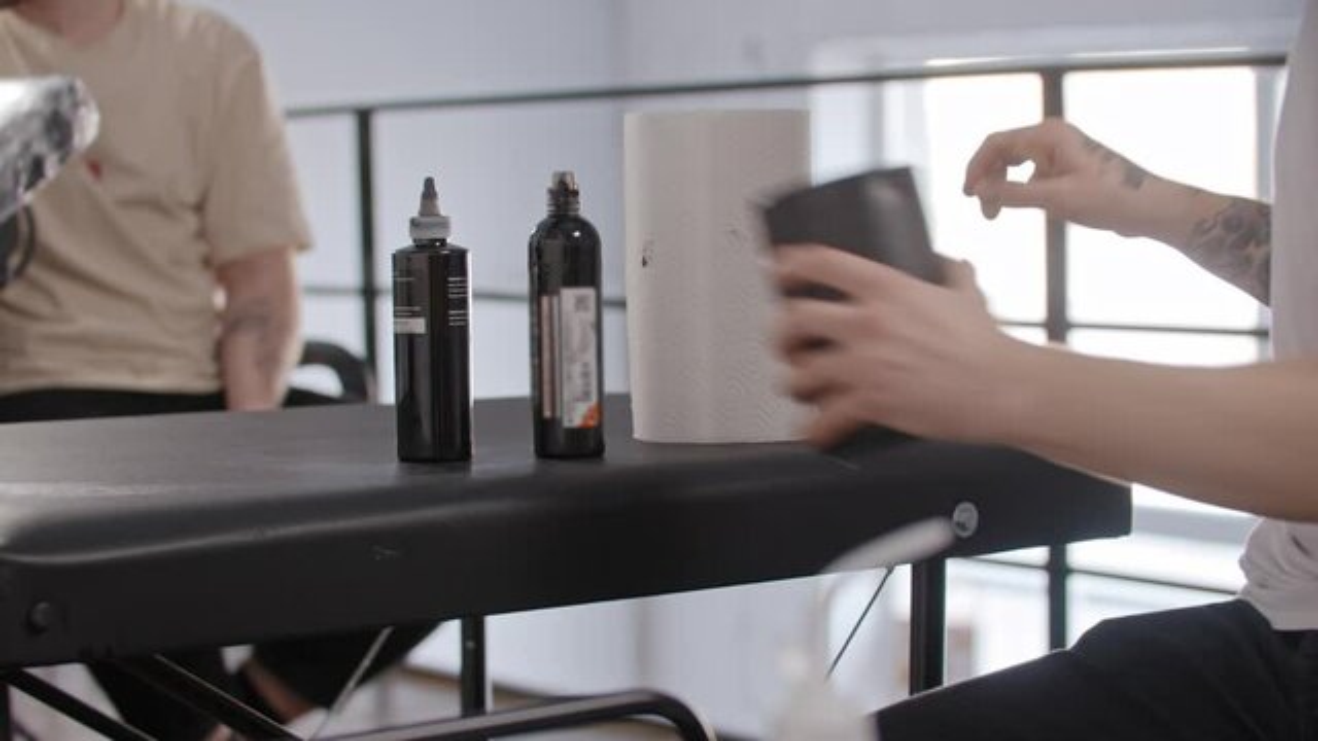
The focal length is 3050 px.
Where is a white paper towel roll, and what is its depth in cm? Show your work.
Pixel: (707, 272)
Edges: (703, 441), (711, 112)
Size in pixels = sqrt((711 - 703)^2 + (441 - 112)^2) = 329 px
True size: about 23.4 cm
Distance = focal length * true size / size in pixels = 3050 * 23.4 / 329 = 216.9 cm
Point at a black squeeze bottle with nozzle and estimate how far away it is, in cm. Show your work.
Pixel: (433, 340)
Edges: (429, 178), (433, 462)
Size in pixels = sqrt((433 - 429)^2 + (462 - 178)^2) = 284 px
True size: about 19.6 cm
Distance = focal length * true size / size in pixels = 3050 * 19.6 / 284 = 210.5 cm
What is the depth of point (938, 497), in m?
2.125
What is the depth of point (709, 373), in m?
2.177
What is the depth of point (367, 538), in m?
1.950
